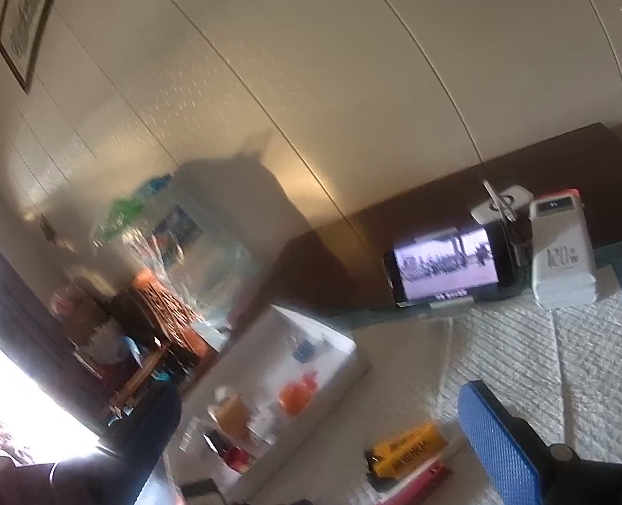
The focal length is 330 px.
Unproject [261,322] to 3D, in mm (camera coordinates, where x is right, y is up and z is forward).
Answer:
(-87, -121, 565)

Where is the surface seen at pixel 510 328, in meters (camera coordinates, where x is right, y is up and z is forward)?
(0.201, -0.072, 0.286)

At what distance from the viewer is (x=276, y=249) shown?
1.056m

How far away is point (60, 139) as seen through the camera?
1.151 metres

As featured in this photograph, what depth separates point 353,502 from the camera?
23.8 centimetres

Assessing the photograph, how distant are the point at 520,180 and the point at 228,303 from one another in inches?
31.96

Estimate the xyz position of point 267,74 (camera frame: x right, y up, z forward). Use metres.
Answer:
(-0.103, 0.420, 0.694)

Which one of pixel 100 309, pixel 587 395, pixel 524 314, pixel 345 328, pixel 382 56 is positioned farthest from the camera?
pixel 100 309

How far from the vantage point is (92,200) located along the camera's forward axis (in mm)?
1340

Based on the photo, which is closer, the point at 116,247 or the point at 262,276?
the point at 262,276

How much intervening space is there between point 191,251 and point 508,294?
2.680 feet

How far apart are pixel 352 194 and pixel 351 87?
10.72 inches

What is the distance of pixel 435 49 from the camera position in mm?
525

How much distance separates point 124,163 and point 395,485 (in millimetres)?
1277

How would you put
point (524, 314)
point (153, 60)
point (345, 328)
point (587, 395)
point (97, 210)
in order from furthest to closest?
point (97, 210)
point (153, 60)
point (345, 328)
point (524, 314)
point (587, 395)

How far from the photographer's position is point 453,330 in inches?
13.26

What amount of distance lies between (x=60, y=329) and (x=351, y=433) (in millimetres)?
2869

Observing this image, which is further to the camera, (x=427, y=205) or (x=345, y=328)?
(x=427, y=205)

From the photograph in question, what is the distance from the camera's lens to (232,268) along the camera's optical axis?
968 millimetres

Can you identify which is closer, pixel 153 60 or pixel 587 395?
pixel 587 395

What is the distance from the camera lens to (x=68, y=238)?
1.752m

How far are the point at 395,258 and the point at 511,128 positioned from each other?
0.431 meters

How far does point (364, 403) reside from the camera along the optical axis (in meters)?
0.333
